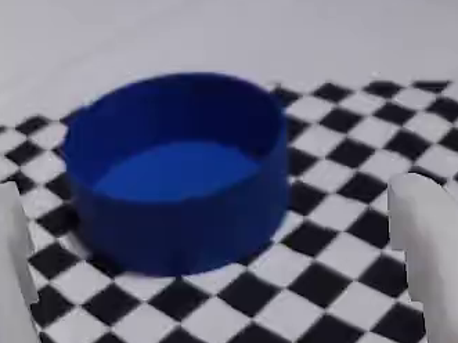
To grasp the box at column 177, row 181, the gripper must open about 9.4 cm.
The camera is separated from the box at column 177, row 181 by 35.7 cm.
